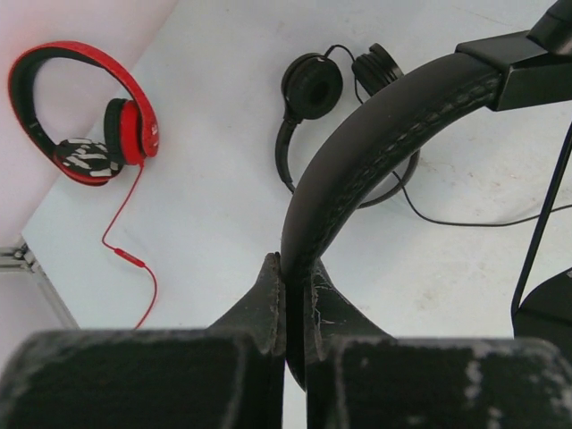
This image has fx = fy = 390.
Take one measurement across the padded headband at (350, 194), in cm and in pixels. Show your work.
Physical size ≈ 7.7 cm
Edges: (283, 280), (462, 54)
Size in the image = √((462 − 283)² + (280 − 54)²) = 288 px
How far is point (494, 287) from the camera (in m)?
0.38
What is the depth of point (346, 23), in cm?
46.5
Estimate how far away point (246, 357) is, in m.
0.04
